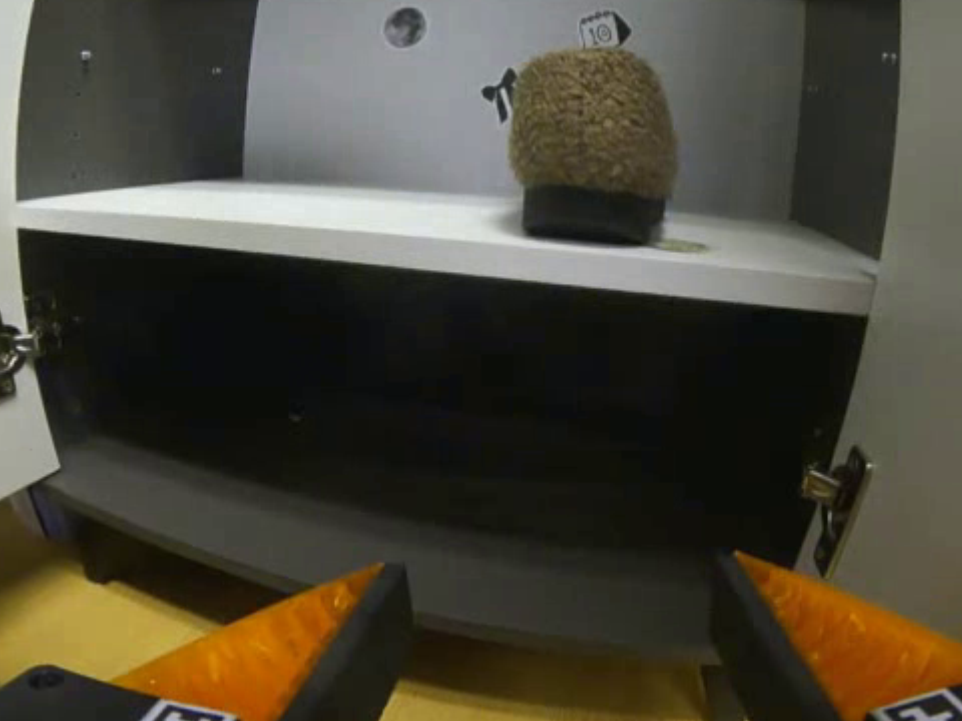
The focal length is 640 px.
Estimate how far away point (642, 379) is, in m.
0.510
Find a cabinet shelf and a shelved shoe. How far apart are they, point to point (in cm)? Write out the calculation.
Cabinet shelf: pixel (305, 225), depth ~ 27.1 cm
Shelved shoe: pixel (592, 145), depth ~ 24.3 cm
Difference in the image plane ~ 12.9 cm
Depth difference = 27.1 - 24.3 = 2.8 cm
Total distance = sqrt(difference in the image plane**2 + depth difference**2) = sqrt(12.9**2 + 2.8**2) = 13.2 cm
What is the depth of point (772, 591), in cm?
12.0
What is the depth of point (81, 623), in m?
0.295
